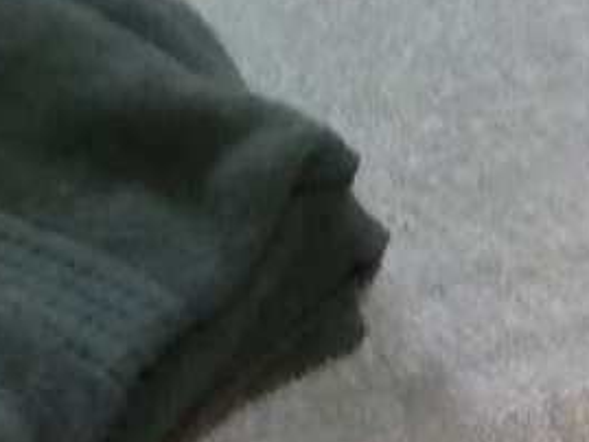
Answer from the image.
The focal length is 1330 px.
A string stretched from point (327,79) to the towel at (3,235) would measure 13.0 cm.
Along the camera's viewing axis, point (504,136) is 40.8 cm out.
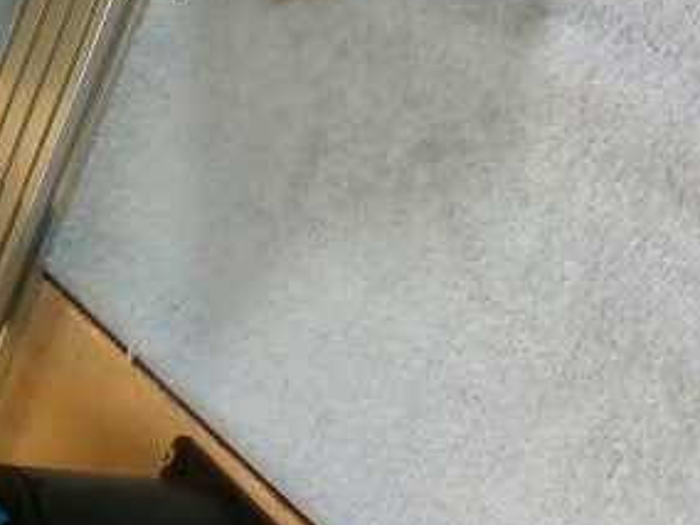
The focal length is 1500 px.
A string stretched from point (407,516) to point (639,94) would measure 15.1 cm.
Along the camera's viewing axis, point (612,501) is 42.2 cm out.
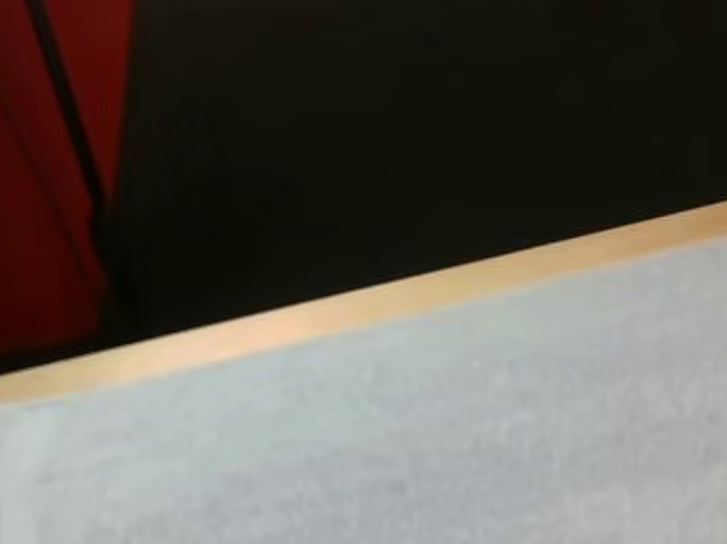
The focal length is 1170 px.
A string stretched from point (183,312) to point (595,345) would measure 84.0 cm.
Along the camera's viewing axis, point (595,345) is 80.1 cm out.
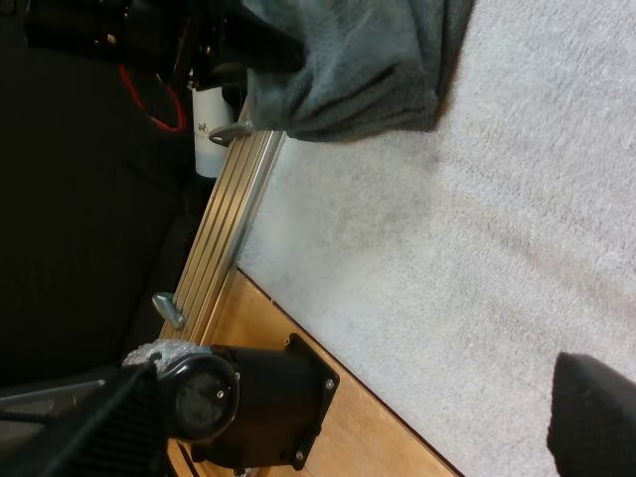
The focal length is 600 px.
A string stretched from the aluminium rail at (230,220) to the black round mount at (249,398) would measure 28.2 cm.
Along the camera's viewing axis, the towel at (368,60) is 43.6 cm out.
